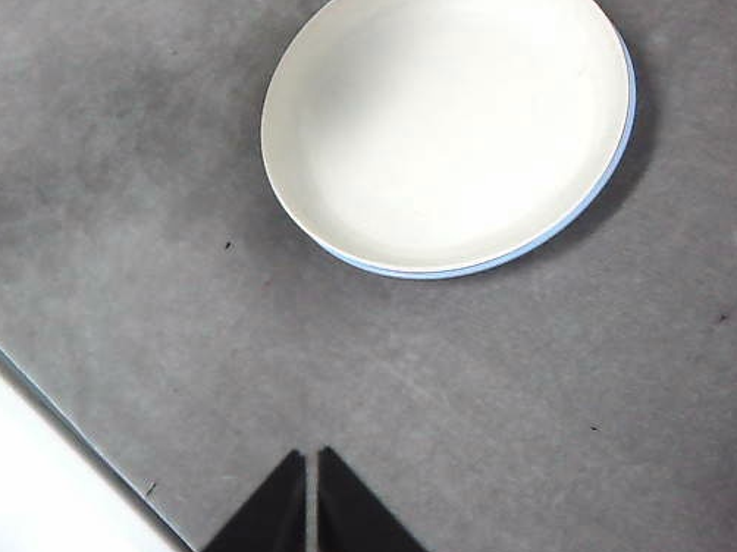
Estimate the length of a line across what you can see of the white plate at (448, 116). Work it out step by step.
Real size ≈ 21.0 cm
Edges: (262, 119), (632, 119)
Apparent size = 632 - 262 = 370 px
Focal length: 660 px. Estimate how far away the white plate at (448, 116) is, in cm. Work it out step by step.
Distance = focal length * real size / apparent size = 660 * 21.0 / 370 = 37.5 cm
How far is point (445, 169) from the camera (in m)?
0.385
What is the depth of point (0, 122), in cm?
55.7
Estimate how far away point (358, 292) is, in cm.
38.6
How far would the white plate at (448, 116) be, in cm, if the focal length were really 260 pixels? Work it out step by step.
Distance = focal length * real size / apparent size = 260 * 21.0 / 370 = 14.8 cm
